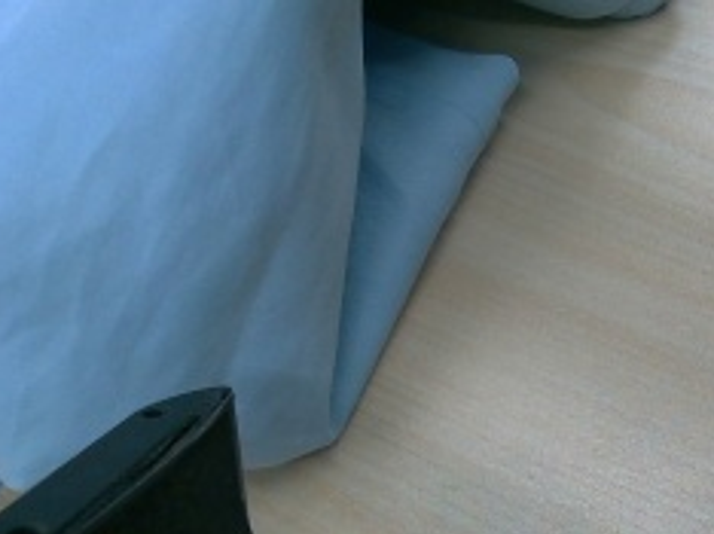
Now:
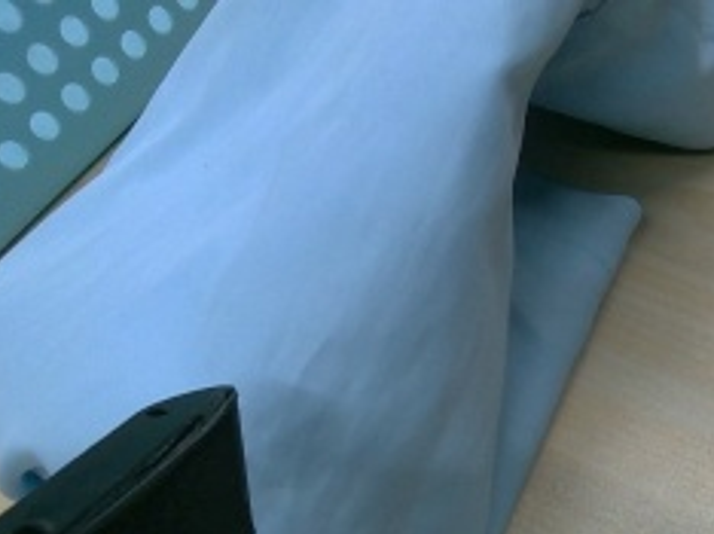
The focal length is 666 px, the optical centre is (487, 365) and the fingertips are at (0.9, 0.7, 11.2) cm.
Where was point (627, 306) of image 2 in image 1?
[499, 176]
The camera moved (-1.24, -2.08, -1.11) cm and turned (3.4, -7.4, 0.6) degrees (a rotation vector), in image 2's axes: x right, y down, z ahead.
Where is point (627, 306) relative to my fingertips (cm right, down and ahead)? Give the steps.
Match in image 1: (499, 176)
Lens distortion: small
Corrected for the turn = (499, 176) rotated by (-3.4, 7.4, -0.6) degrees = (583, 216)
Parallax in y = 216 - 306 = -90 px
Pixels from centre = 216 - 365 = -149 px
Depth = (focal length · move down - pixels from centre · move ahead) / parallax = (666 · (-2.08) - (-149) · (-1.11)) / (-90) = (-1385.28 - 165.39) / (-90) = -1550.67 / (-90) = 17.2 cm
Right of the camera = (x - centre x) · depth / focal length = (627 - 487) · 17.2 / 666 = 3.6 cm
Down from the camera = (y - centre y) · depth / focal length = (306 - 365) · 17.2 / 666 = -1.5 cm
Offset = (right, down, depth) - fingertips = (3.6, -1.5, 17.2) - (0.9, 0.7, 11.2) = (2.7, -2.2, 6.0) cm
Would closing now pinch that exact spot? no
